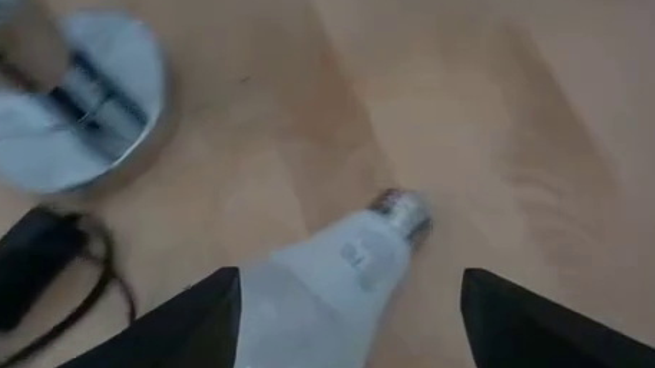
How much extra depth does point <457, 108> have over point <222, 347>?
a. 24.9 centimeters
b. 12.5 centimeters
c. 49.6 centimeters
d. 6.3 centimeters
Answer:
b. 12.5 centimeters
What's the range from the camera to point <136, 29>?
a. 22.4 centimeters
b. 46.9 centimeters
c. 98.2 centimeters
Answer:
a. 22.4 centimeters
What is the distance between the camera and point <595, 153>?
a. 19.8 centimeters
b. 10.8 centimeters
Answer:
a. 19.8 centimeters
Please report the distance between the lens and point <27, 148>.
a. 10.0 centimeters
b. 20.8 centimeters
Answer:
b. 20.8 centimeters
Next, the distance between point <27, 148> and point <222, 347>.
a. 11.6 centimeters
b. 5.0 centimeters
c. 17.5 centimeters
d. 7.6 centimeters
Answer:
c. 17.5 centimeters
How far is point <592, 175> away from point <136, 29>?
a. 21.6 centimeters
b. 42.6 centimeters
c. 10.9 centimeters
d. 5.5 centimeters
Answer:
a. 21.6 centimeters
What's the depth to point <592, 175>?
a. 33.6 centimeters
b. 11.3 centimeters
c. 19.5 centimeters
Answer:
c. 19.5 centimeters
